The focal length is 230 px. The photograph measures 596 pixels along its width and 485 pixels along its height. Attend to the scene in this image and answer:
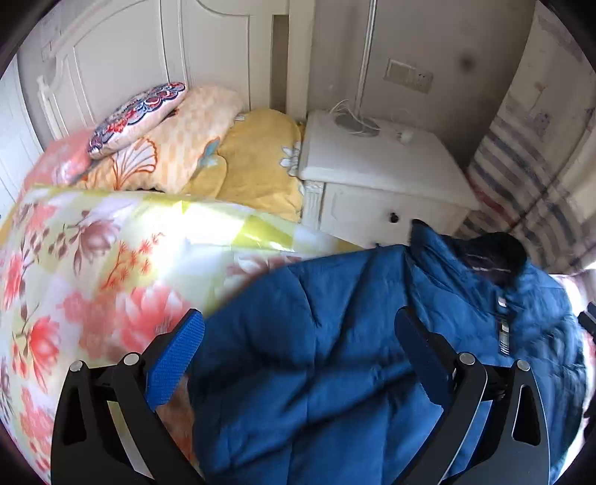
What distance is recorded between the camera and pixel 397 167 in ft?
1.803

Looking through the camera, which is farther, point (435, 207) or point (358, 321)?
point (435, 207)

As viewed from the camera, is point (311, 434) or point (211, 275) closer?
point (311, 434)

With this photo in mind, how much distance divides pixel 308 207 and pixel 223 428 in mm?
546

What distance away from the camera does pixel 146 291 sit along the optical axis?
16.8 cm

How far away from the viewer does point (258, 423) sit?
9.6 centimetres

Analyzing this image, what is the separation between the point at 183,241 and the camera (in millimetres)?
203

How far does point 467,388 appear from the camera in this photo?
1.88 inches

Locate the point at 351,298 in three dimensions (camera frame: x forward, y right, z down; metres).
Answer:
(0.176, 0.041, 0.040)

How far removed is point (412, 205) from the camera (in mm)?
554

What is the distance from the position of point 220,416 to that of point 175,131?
59.7 cm

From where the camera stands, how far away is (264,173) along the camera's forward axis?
20.59 inches

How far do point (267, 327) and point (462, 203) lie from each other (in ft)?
2.051

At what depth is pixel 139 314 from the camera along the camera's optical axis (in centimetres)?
15.7

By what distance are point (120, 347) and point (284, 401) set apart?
14.5cm

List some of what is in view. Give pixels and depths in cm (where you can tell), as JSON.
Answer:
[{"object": "quilted blue puffer jacket", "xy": [317, 354], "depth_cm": 13.9}, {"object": "mustard yellow blanket", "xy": [261, 157], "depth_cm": 54.9}, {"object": "white bedside cabinet", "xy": [373, 168], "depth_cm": 53.6}, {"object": "cream panelled headboard", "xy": [123, 56]}, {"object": "peach checked blanket", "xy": [179, 149], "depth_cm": 45.7}]

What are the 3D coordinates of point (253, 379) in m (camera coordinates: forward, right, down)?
(0.117, -0.027, 0.077)

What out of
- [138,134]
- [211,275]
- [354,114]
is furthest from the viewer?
[354,114]
